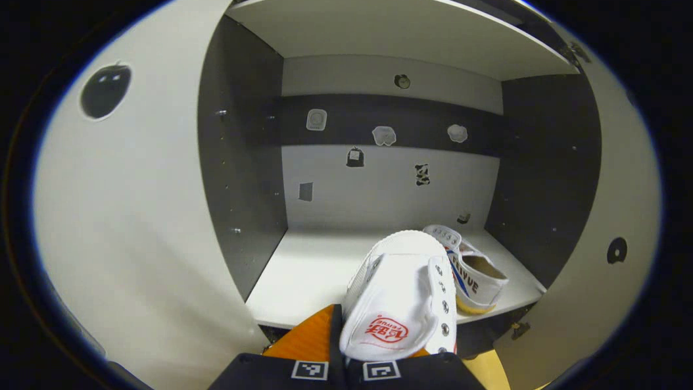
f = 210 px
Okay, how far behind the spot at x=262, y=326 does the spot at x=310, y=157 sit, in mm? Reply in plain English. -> Approximately 197 mm.
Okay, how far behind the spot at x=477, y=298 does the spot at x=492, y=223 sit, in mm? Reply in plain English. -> Approximately 224 mm.
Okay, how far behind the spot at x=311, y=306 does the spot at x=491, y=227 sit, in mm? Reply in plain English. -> Approximately 183 mm.
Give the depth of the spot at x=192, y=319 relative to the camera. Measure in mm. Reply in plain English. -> It's about 105 mm away.
